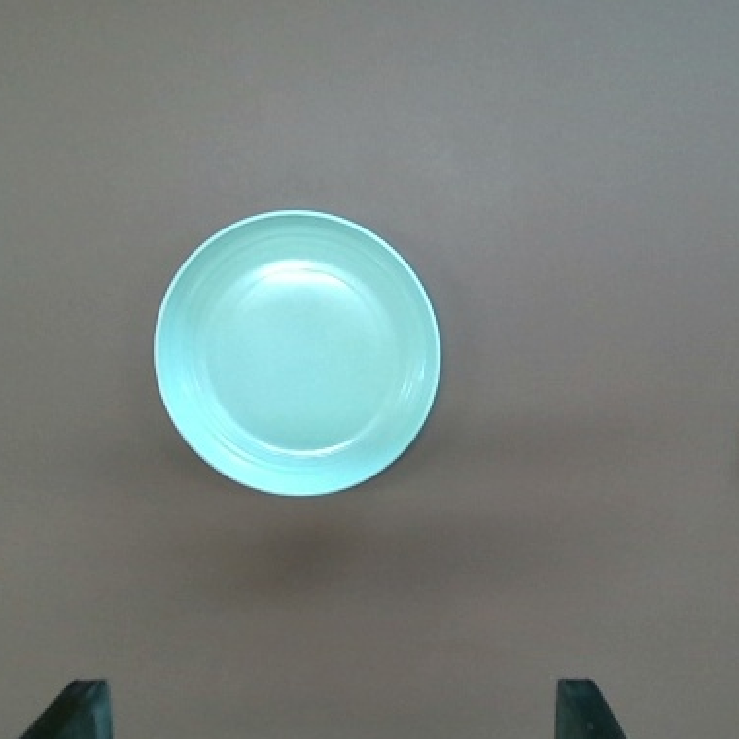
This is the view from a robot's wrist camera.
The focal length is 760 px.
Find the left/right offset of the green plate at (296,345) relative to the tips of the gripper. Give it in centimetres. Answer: 5.2 centimetres to the left
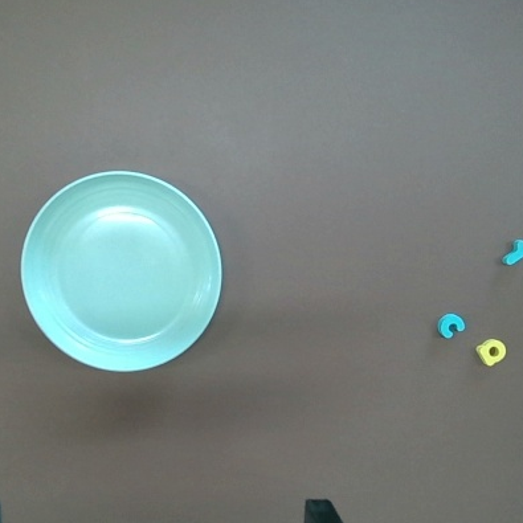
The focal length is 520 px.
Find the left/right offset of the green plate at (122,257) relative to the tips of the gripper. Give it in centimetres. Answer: 5.6 centimetres to the left
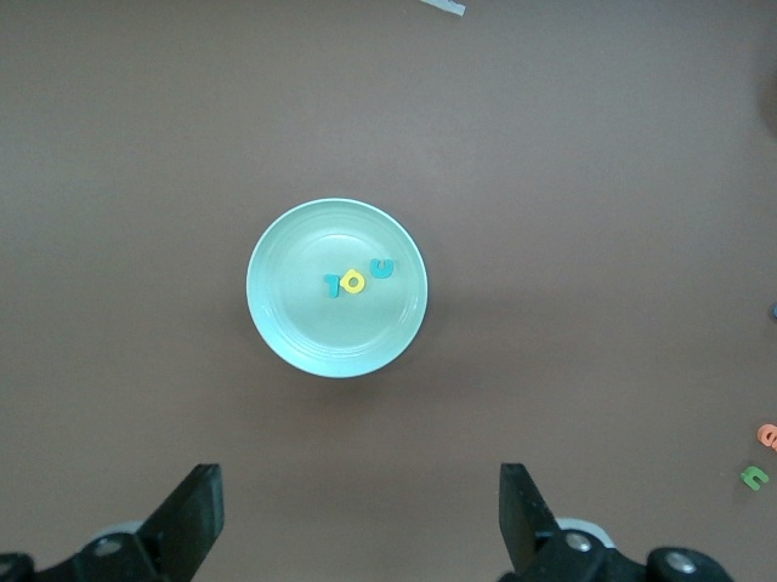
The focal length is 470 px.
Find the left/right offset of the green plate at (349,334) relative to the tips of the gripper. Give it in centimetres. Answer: 4.0 centimetres to the left
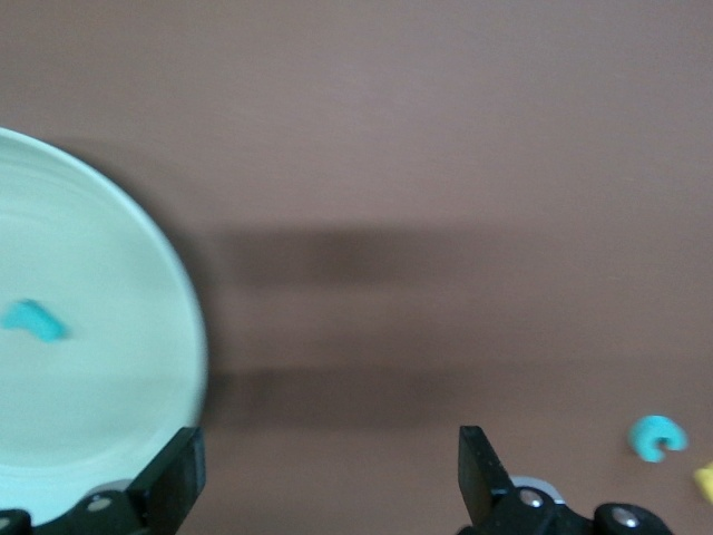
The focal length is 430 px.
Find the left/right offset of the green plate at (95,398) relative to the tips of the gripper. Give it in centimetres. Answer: 12.7 centimetres to the left
